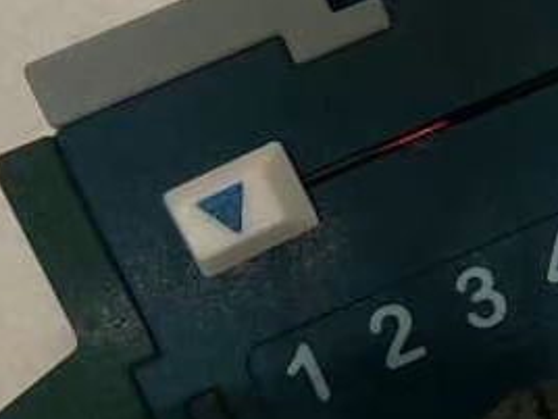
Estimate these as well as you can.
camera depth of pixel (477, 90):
0.138 m
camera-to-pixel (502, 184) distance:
0.139 m
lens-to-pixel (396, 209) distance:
0.140 m
